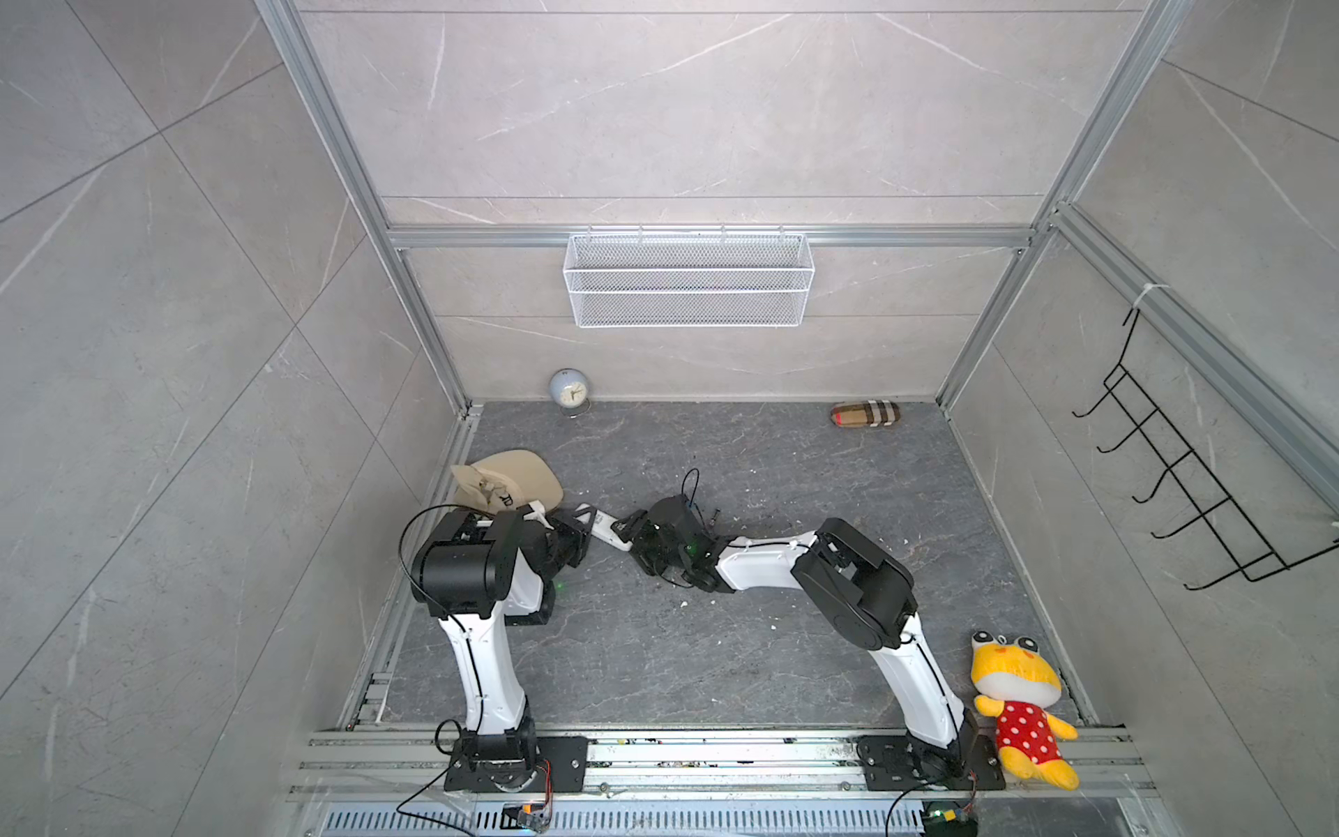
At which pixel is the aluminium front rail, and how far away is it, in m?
(331, 762), 0.763 m
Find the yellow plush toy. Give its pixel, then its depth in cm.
(1016, 685), 76.4 cm
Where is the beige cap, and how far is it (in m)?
(492, 483), 1.043 m
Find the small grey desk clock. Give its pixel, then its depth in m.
(568, 388), 1.159 m
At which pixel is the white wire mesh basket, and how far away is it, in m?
(604, 289), 0.953 m
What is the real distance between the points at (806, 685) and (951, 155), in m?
0.907
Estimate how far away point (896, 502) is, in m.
1.051
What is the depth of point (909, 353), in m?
1.163
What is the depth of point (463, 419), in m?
1.251
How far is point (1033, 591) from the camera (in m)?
0.982
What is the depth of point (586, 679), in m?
0.833
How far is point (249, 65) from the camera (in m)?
0.659
